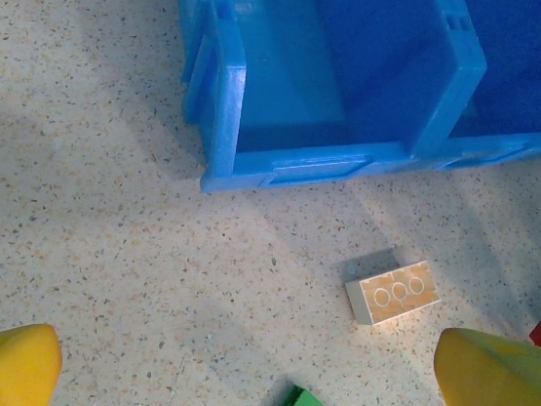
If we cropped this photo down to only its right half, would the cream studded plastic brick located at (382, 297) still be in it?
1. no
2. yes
2
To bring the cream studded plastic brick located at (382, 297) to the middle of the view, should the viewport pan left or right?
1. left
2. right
2
